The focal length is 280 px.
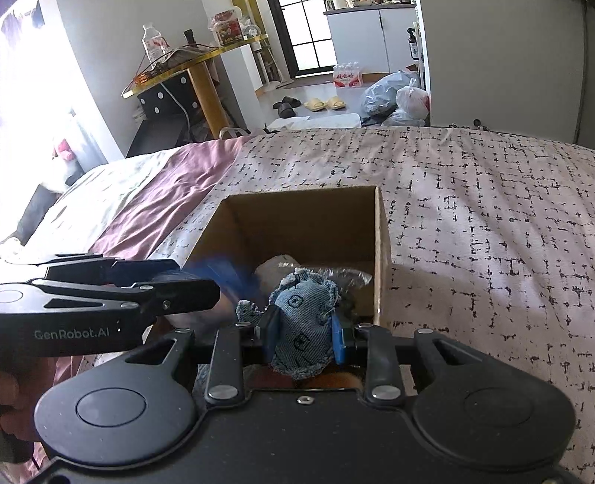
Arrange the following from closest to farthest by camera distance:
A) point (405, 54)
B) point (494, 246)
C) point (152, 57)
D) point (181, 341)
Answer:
point (181, 341)
point (494, 246)
point (152, 57)
point (405, 54)

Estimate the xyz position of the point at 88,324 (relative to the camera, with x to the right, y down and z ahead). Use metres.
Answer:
(-0.081, 0.029, 0.078)

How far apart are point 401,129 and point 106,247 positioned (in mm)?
665

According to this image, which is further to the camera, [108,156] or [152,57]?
[108,156]

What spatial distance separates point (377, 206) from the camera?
0.21m

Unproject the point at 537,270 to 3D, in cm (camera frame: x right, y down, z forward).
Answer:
(26.6, 2.8, 23.5)

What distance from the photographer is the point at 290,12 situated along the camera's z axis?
221.5 centimetres

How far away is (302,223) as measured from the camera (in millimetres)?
272

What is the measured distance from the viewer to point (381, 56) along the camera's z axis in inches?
78.52

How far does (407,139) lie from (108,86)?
160.3cm

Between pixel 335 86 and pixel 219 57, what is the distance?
127.3cm

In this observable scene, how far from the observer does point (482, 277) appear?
0.823 feet

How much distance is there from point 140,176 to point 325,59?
2724mm

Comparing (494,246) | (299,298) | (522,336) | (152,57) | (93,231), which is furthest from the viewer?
(152,57)

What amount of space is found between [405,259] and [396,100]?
1383 millimetres

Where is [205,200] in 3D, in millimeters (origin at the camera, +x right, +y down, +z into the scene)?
(-192, -87, 507)

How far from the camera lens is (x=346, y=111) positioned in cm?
177.1

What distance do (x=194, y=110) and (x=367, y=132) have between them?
1.06m

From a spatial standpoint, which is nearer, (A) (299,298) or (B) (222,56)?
(A) (299,298)

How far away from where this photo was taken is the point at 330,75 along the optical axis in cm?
259.8

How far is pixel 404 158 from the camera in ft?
1.43

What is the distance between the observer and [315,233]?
0.908ft
